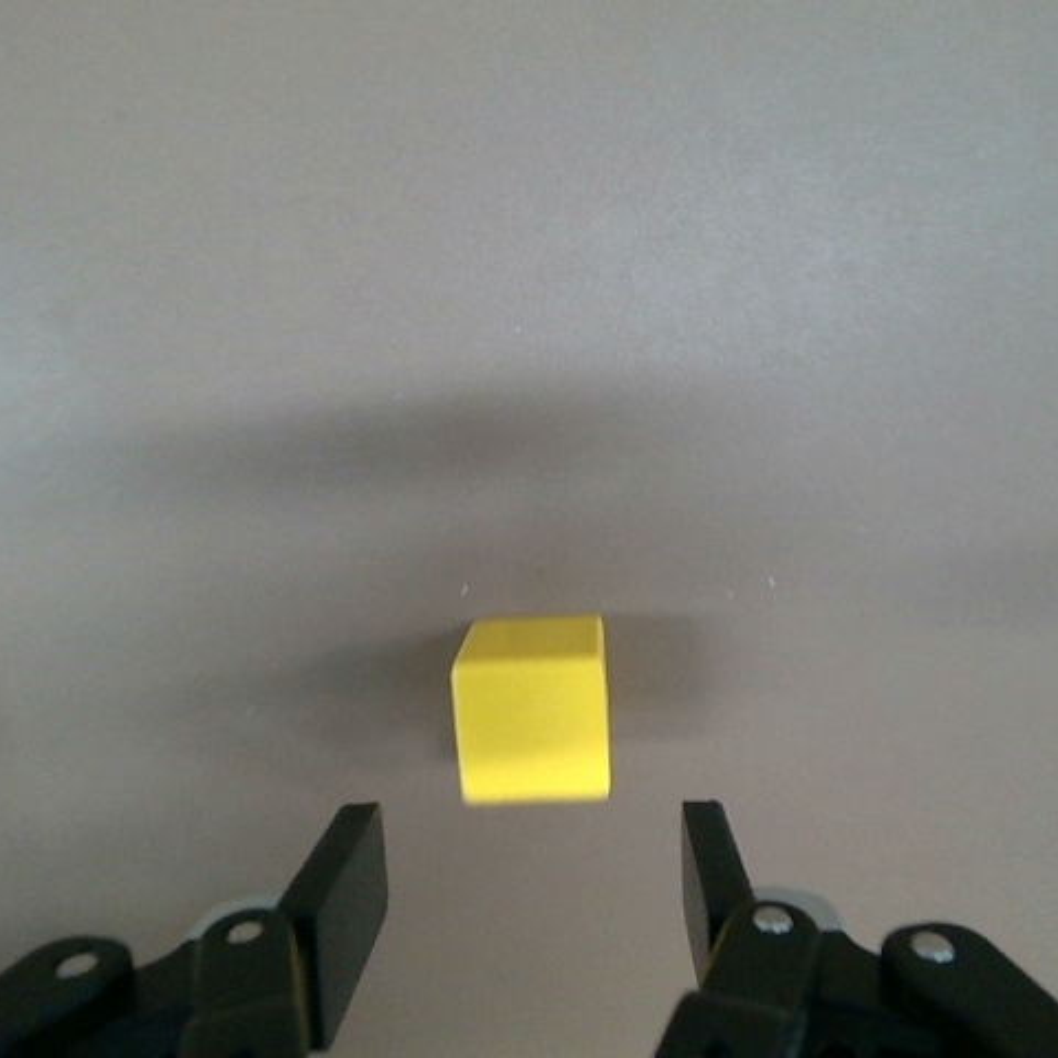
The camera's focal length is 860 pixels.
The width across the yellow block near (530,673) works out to five centimetres.
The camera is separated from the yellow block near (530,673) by twenty-seven centimetres.
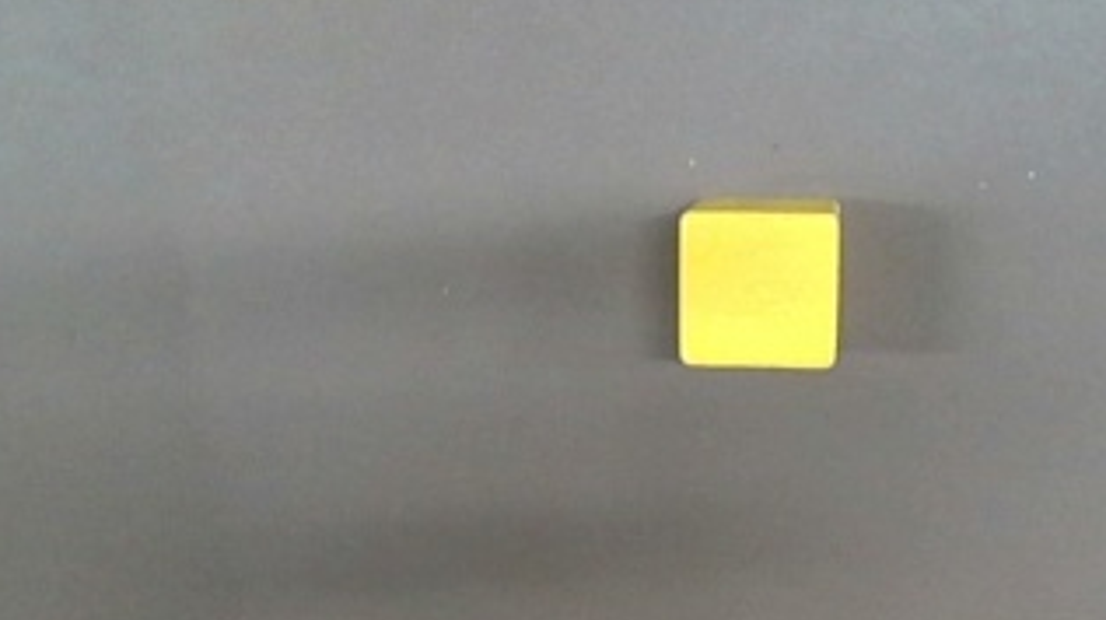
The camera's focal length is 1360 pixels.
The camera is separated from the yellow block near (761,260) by forty-three centimetres.
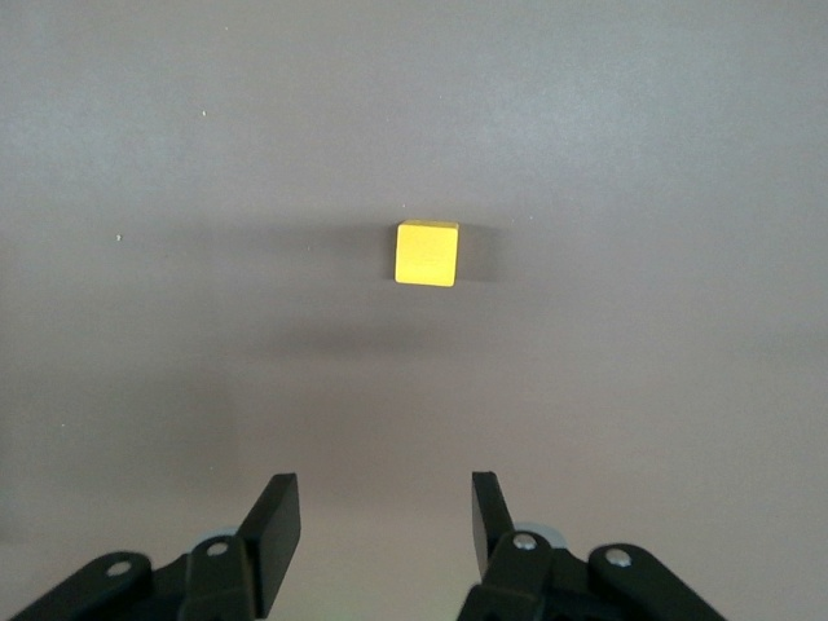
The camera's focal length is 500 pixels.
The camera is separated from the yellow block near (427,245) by forty-two centimetres.
